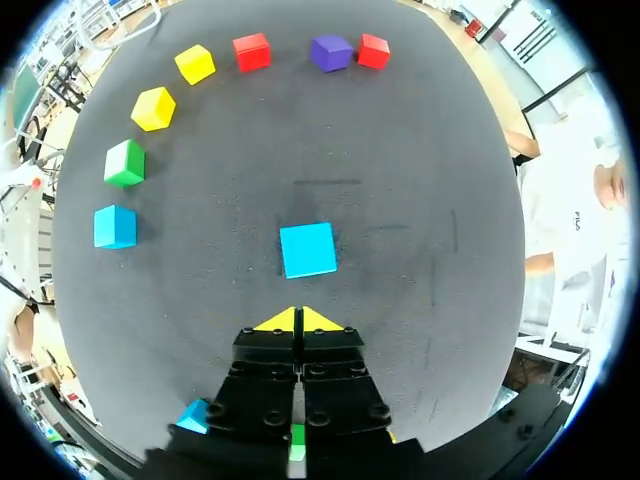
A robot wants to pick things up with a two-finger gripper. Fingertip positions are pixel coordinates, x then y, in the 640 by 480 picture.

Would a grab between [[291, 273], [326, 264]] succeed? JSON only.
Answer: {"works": false, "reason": "too_narrow"}

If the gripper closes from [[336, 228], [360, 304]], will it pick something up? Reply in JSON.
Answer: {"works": false, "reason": "finger_hits_object"}

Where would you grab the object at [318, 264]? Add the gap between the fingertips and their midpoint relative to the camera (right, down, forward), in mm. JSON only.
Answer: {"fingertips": [[267, 253], [343, 246]], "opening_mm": 52, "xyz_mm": [-1, 12, 143]}

